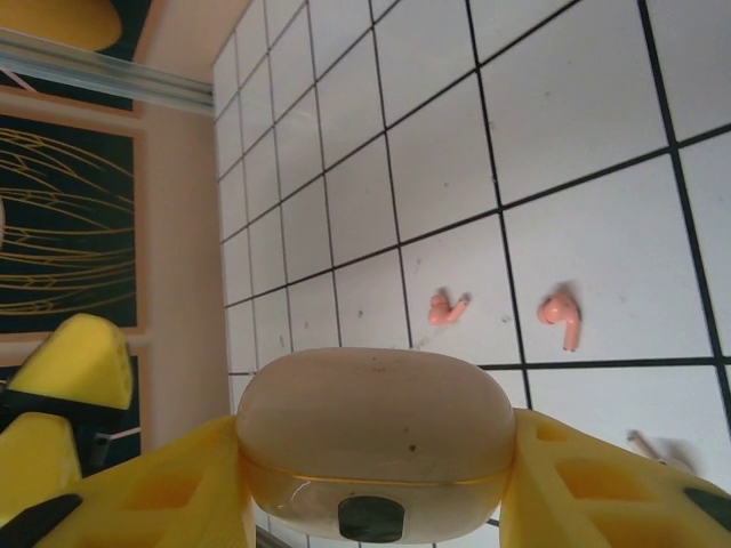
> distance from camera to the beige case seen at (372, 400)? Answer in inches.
3.0 in
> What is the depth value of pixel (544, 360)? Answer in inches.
10.4 in
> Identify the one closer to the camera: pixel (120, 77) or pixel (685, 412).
Pixel (685, 412)
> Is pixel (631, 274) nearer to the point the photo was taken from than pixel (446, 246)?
Yes
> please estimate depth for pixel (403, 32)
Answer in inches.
14.3 in
